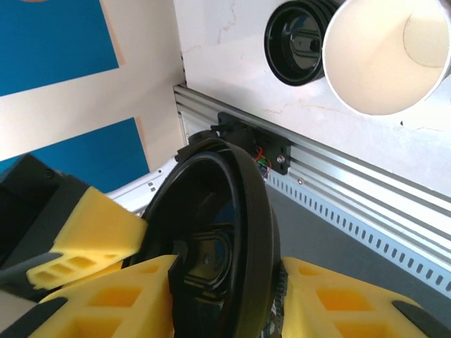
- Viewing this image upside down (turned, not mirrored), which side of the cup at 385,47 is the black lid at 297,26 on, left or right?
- right
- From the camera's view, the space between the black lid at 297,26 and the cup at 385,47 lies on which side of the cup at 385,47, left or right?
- left
